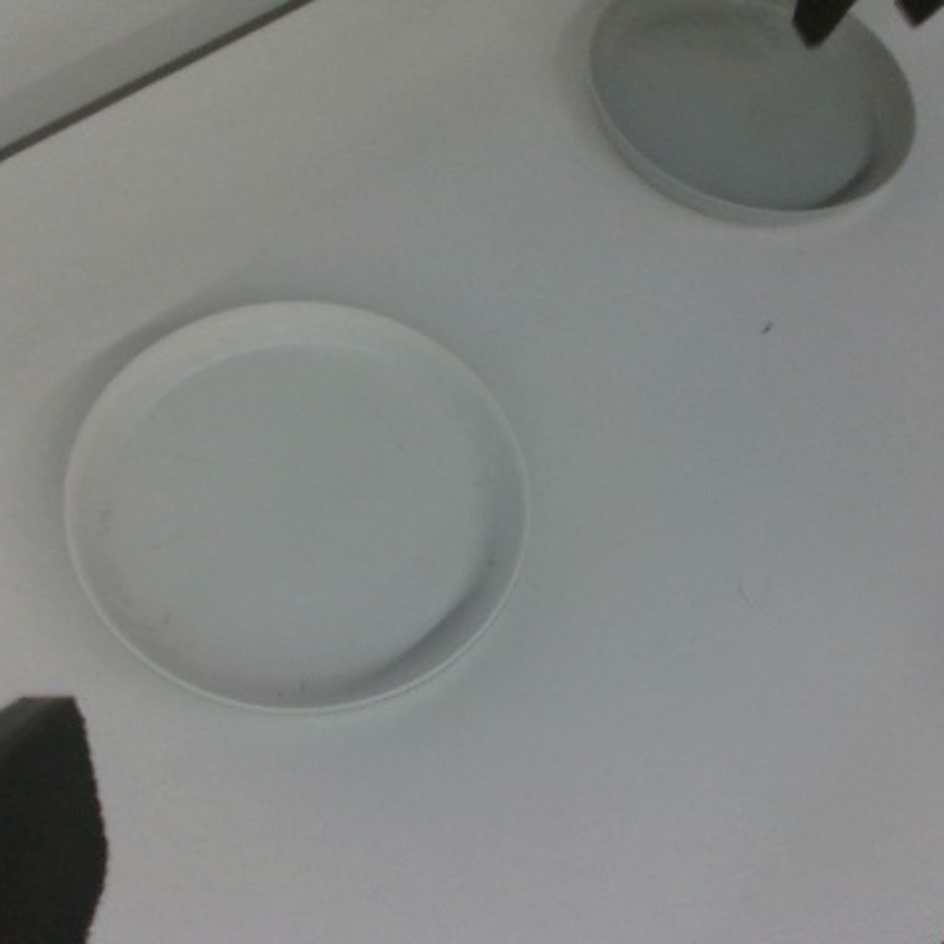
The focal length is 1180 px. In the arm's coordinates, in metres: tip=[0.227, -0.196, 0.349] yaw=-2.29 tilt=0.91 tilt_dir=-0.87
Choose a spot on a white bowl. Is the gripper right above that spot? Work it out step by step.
White bowl: pixel (295, 507)
Where the gripper would land: below the image
Error right in the image ≈ -0.037 m
Error up in the image ≈ 0.207 m
Image right, in the arm's axes = (cos(yaw), sin(yaw)) = (cos(-2.29), sin(-2.29)) = (-0.659, -0.752)
Image up, in the arm's axes = (-sin(yaw), cos(yaw)) = (0.752, -0.659)
Move = error right × image right + error up × image up = -0.037 × (-0.659, -0.752) + 0.207 × (0.752, -0.659) = (0.180, -0.109) m
Goal = tip + move = (0.227, -0.196) + (0.180, -0.109) = (0.407, -0.305) m
Distance to move = √(0.180² + (-0.109)²) = 0.210 m
Lined up (within 0.02 m)? 0.210 ≥ 0.02, so no
